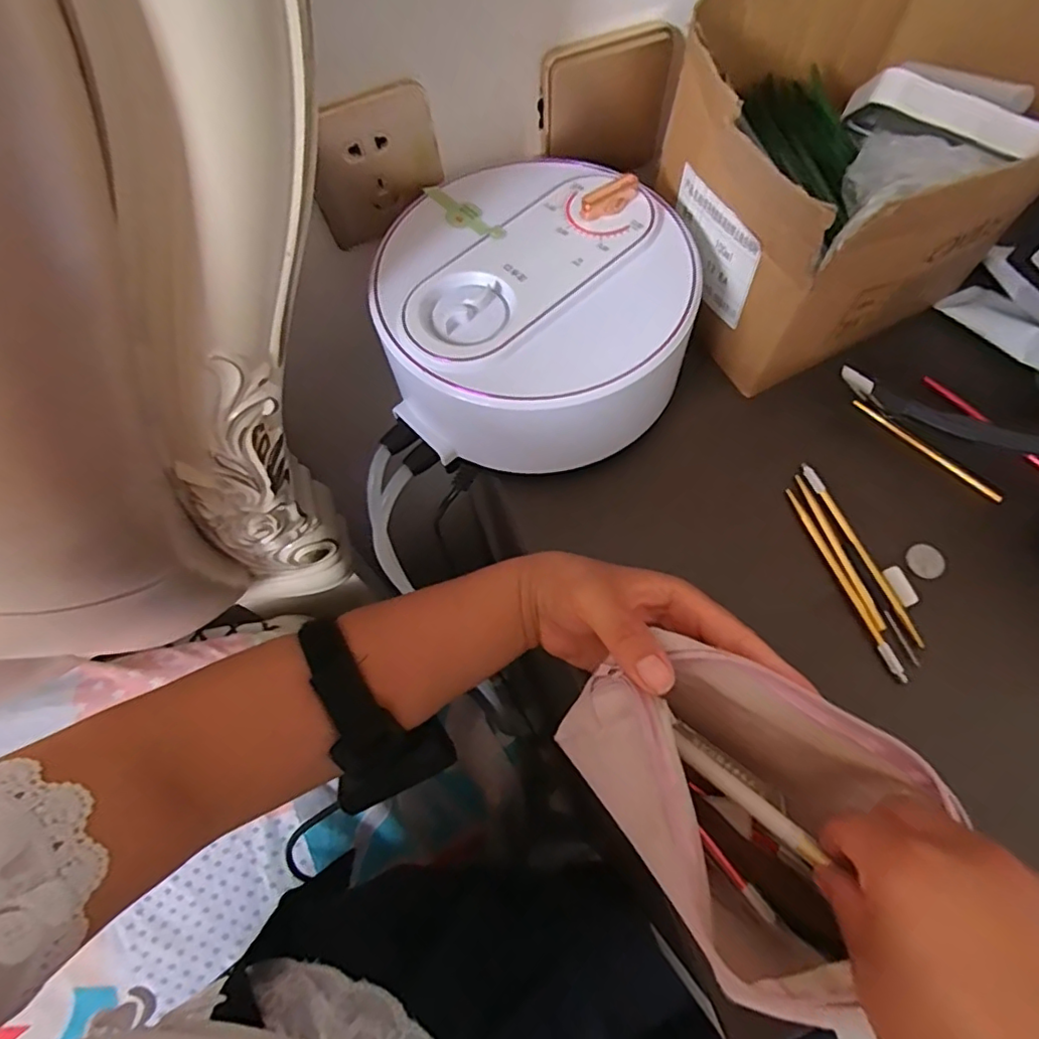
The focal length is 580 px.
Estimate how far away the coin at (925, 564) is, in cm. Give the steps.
Opposite edges: (904, 561), (946, 561)
Real size parallel to the image plane ≈ 2.6 cm
Size in the image = 946 - 904 = 42 px
Depth = focal length * real size / size in the image = 580 * 2.6 / 42 = 35.9 cm
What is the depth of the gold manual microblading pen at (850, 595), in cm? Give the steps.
Opposite edges: (789, 488), (907, 683)
Real size parallel to the image plane ≈ 14.2 cm
Size in the image = sqrt((907 - 789)^2 + (683 - 488)^2) = 228 px
Depth = focal length * real size / size in the image = 580 * 14.2 / 228 = 36.1 cm
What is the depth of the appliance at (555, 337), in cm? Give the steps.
Opposite edges: (368, 311), (698, 311)
Real size parallel to the image plane ≈ 21.8 cm
Size in the image = 698 - 368 = 330 px
Depth = focal length * real size / size in the image = 580 * 21.8 / 330 = 38.3 cm
